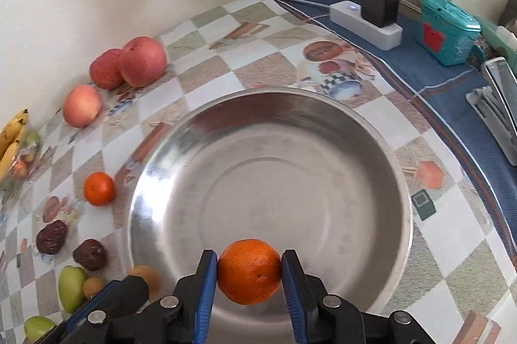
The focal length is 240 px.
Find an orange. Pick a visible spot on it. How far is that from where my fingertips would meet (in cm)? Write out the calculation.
Where the fingertips would meet: at (247, 261), depth ≈ 12.9 cm
Orange: at (249, 271), depth ≈ 11.4 cm
Forward = object depth - fingertip depth = 11.4 - 12.9 = -1.5 cm
Right of the fingertips ≈ 0.1 cm
Down from the fingertips ≈ 0.1 cm
Distance = √(forward² + right² + down²) = √((-1.5)² + 0.1² + 0.1²) = 1.5 cm
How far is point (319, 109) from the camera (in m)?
0.200
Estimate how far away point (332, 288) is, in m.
0.165
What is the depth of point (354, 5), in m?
0.258
